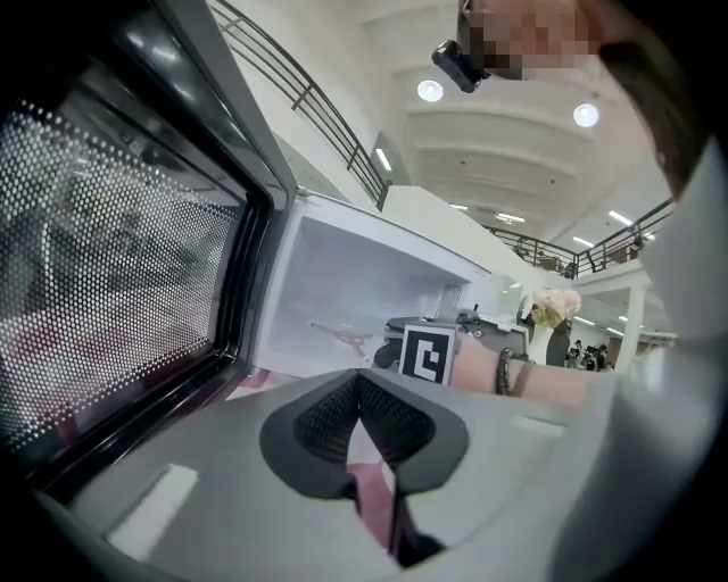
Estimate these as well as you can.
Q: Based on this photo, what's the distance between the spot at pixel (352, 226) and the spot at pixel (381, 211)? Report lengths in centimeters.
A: 414.3 cm
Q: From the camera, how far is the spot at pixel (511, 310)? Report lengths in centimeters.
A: 26.6 cm
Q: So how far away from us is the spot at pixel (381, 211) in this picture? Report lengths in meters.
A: 3.890 m
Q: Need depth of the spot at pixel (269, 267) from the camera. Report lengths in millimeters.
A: 175 mm
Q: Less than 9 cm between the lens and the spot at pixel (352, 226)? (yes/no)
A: no
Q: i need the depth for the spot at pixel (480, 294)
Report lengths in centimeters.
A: 27.7 cm
